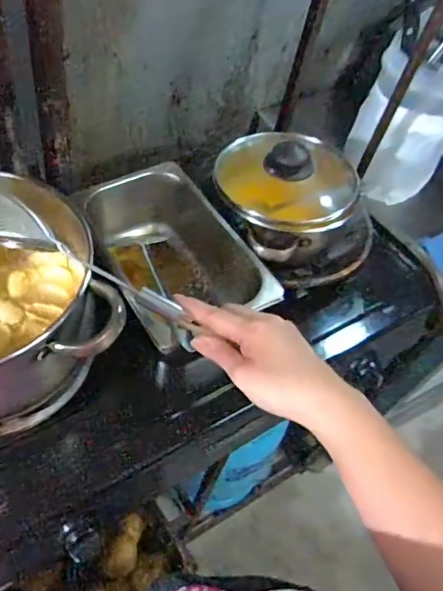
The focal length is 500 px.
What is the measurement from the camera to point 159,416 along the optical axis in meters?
0.714

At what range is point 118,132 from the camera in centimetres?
86.1

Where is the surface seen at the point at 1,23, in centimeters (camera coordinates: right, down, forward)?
(-28.1, -34.6, 59.7)

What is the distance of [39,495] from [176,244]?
0.392m

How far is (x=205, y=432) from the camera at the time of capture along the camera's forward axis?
72.2 cm

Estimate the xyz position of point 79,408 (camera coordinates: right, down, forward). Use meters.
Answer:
(-0.204, 0.160, 0.688)

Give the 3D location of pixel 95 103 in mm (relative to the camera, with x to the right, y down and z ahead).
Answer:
(-206, -309, 783)

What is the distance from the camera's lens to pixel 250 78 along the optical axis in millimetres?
979

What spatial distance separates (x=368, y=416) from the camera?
0.403m

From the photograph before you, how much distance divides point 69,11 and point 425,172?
67.1cm

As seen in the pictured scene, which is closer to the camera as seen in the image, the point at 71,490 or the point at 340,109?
the point at 71,490

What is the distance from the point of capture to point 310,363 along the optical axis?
41.7 centimetres

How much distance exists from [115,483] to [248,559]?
0.679 metres

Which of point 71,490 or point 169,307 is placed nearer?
point 169,307

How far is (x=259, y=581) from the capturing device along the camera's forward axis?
53.5 cm

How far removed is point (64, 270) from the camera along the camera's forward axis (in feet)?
1.785

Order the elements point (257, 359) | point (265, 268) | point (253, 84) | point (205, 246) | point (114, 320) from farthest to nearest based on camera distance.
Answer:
1. point (253, 84)
2. point (205, 246)
3. point (265, 268)
4. point (114, 320)
5. point (257, 359)

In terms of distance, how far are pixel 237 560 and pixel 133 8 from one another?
1.193 meters

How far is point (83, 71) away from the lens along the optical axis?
2.375 ft

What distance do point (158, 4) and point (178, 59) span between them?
118 mm

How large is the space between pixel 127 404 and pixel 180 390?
0.078 meters

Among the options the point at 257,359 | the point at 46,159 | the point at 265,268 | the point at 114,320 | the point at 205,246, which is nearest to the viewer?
the point at 257,359

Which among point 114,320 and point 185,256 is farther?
point 185,256
